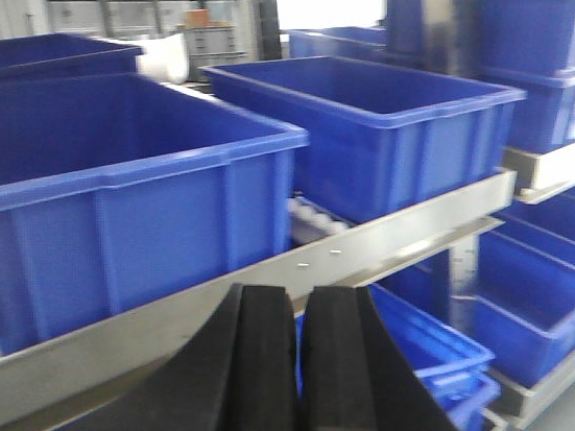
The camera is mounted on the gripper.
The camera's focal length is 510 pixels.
**From the viewpoint of this shot, is the spot at column 366, row 105 under 30in away?
[1] No
[2] Yes**
[1] No

**Answer this for the image: the spot at column 364, row 58 closer to the camera than the spot at column 424, row 193?
[1] Yes
[2] No**
[2] No

**Determine whether the spot at column 377, row 65 is positioned farther from the camera than the spot at column 43, row 301.
[1] Yes
[2] No**
[1] Yes

